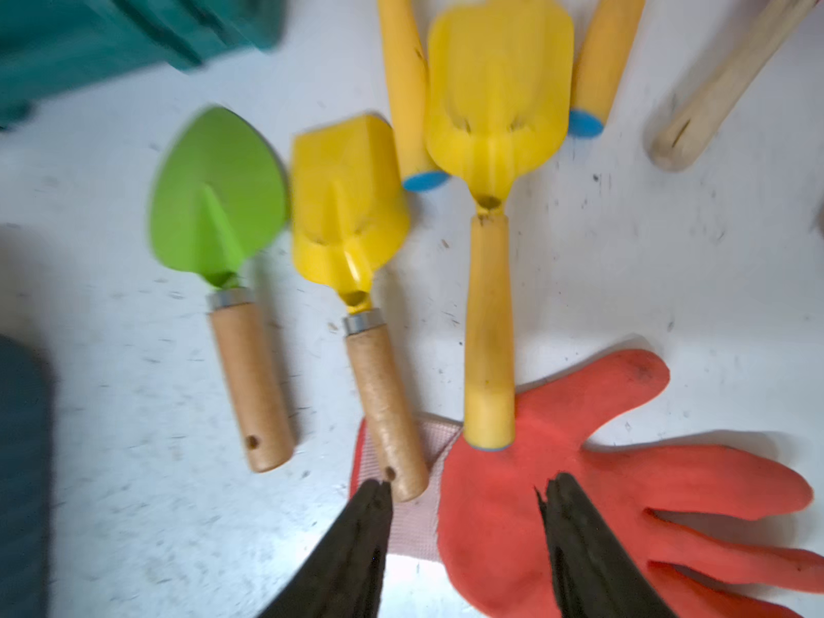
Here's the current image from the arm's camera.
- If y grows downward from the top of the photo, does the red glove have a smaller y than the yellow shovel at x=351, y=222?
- no
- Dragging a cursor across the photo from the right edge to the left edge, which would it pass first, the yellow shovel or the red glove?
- the red glove
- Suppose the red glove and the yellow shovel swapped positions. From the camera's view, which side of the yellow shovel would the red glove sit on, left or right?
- left
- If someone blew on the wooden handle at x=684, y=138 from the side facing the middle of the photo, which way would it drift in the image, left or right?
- right
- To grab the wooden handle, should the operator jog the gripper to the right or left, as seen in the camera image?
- right
